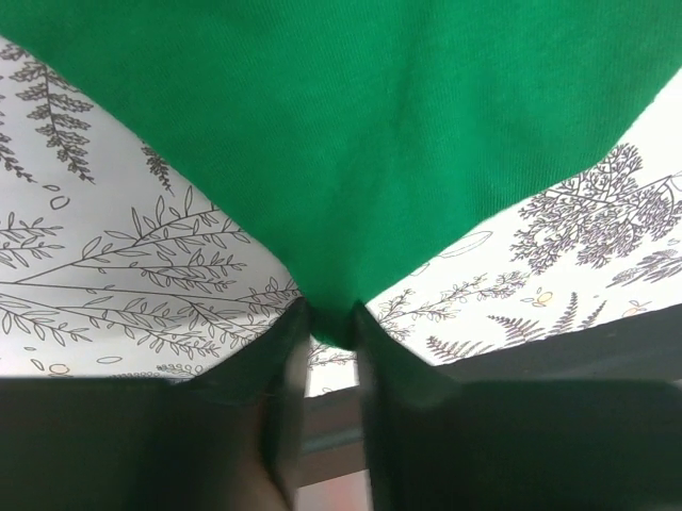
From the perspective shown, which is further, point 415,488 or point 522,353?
point 522,353

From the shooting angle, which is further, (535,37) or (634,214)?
(634,214)

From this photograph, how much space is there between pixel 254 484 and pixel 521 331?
7.24 inches

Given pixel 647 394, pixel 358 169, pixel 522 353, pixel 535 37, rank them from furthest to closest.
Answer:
pixel 522 353
pixel 358 169
pixel 535 37
pixel 647 394

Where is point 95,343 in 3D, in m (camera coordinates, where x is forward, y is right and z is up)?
(0.141, -0.081, -0.029)

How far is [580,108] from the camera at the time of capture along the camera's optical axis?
94mm

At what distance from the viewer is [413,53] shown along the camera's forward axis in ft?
0.300

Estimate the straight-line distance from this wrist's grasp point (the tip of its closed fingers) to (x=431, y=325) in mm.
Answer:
58

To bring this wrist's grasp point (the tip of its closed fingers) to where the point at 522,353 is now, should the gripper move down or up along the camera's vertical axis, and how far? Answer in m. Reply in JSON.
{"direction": "down", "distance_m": 0.034}

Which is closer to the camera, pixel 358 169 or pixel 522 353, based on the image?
pixel 358 169

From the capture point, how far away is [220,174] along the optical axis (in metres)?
0.106

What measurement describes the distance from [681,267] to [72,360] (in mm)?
271

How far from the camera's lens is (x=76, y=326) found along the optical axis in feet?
0.436

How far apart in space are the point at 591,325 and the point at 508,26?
0.629 feet

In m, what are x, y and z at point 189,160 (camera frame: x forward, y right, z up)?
(0.101, -0.035, 0.024)

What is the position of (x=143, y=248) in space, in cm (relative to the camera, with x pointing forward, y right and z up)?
(11.9, -5.4, 0.3)

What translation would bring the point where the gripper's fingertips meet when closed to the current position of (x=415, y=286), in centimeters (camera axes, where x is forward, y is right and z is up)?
(1.2, 3.3, 0.7)

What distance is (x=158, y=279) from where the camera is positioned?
12.8 centimetres

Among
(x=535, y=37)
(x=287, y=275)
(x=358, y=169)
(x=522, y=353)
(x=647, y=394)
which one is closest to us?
(x=647, y=394)

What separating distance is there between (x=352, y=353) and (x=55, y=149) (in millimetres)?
133

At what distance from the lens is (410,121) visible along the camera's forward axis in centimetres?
10.1

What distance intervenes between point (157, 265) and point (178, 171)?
3.5 centimetres

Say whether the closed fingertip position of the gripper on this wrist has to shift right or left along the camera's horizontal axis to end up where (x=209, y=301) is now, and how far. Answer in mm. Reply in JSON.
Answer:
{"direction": "left", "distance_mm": 40}

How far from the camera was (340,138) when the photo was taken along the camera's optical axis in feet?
0.346

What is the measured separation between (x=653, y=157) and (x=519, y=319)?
0.292 ft

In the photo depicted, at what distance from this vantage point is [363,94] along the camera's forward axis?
9.8 centimetres

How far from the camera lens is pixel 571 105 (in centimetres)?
9.4
